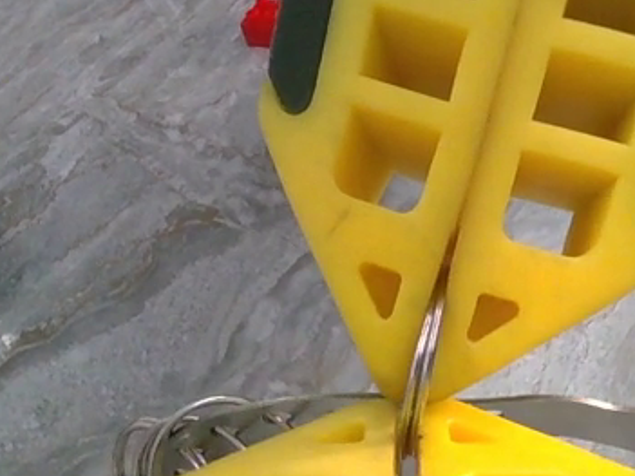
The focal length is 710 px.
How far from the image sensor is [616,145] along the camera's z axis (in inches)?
2.74

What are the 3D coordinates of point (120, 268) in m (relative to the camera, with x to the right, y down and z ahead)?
(-0.104, 0.015, 0.395)

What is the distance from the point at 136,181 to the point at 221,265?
0.313ft

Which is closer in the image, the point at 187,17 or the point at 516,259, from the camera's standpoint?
the point at 516,259

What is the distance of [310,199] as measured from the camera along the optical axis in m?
0.080

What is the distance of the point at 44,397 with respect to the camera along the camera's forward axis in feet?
1.164

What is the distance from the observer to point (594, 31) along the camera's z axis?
0.068 m

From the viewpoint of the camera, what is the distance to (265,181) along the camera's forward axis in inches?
16.16

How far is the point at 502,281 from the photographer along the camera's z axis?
76 mm

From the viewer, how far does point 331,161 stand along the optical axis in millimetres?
79

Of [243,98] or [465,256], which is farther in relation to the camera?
[243,98]

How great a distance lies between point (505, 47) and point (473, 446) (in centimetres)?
4.2

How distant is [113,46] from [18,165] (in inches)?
4.92

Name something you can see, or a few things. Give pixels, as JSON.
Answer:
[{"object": "keyring", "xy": [424, 348]}]

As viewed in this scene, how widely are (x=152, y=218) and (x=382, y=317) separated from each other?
347 millimetres

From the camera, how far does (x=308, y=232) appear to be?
8.2cm

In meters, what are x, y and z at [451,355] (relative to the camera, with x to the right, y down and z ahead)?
(0.015, 0.013, 0.080)

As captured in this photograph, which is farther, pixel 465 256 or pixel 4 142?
pixel 4 142
